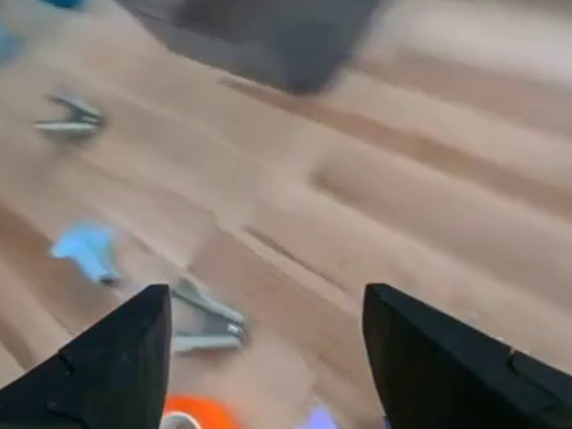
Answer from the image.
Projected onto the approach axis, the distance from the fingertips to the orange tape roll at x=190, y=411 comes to 5.9 inches.
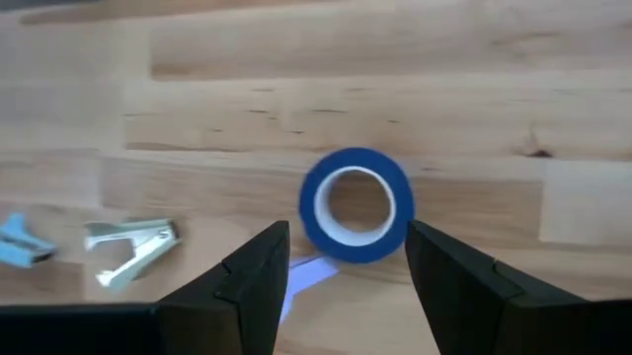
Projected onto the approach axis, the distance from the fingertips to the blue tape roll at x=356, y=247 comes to 2.0 inches.
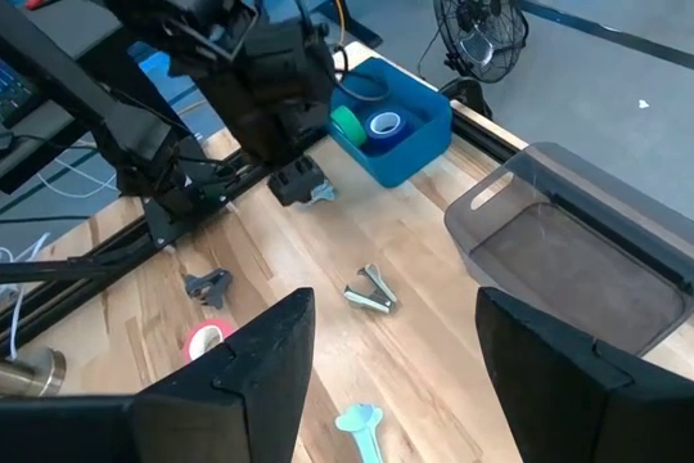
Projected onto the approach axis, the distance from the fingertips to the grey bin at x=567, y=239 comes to 12.1 inches.
